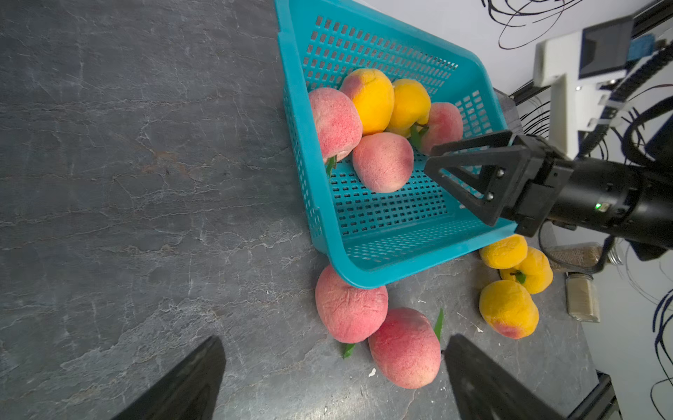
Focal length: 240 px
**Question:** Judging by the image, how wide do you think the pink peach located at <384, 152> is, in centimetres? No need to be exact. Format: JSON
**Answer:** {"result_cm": 7}

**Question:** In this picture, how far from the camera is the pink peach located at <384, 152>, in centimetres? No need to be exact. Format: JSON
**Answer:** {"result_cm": 27}

